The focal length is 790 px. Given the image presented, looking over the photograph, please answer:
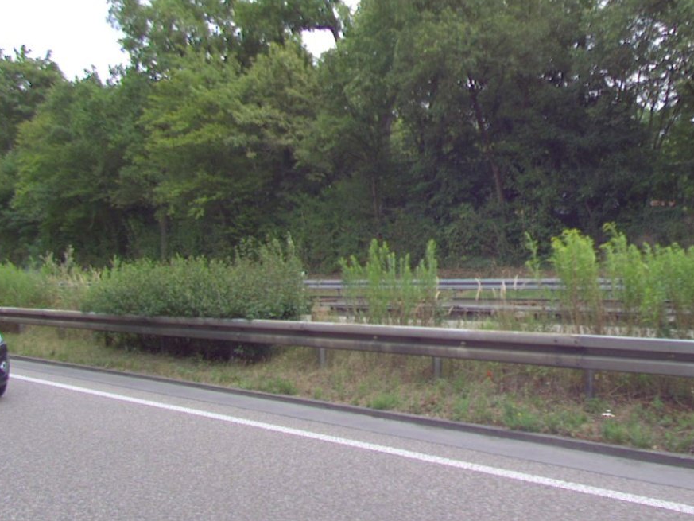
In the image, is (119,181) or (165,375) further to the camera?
(119,181)

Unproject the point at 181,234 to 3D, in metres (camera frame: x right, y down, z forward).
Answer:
(-9.25, -1.45, 46.86)

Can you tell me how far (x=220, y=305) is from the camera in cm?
1156

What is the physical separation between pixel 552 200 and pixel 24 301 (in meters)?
17.8

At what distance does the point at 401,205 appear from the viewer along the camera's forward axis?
3782 centimetres

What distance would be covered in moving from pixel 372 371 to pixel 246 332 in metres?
2.16

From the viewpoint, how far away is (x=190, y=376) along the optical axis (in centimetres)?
1127

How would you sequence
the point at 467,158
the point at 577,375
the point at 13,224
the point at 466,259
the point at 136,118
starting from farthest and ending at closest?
1. the point at 13,224
2. the point at 136,118
3. the point at 467,158
4. the point at 466,259
5. the point at 577,375

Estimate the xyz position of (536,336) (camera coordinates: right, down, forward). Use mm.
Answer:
(1777, 685, 7273)

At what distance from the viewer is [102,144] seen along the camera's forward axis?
47442 mm

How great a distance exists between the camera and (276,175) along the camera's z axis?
44.5 m

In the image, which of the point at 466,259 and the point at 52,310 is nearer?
the point at 52,310

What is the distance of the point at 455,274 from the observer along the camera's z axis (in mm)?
31074

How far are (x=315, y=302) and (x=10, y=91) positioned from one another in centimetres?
7759

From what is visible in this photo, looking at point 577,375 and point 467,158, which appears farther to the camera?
point 467,158

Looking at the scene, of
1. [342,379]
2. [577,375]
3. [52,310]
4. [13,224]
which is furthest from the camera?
[13,224]

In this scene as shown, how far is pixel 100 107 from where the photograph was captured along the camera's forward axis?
46.4 metres

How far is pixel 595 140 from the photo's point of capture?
89.0ft

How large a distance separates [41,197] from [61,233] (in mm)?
10341

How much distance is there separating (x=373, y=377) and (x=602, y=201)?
834 inches

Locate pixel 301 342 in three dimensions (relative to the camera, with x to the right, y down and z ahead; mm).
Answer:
(-541, 988, 10021)

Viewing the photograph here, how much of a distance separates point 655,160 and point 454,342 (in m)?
21.4

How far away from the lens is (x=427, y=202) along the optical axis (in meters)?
34.7
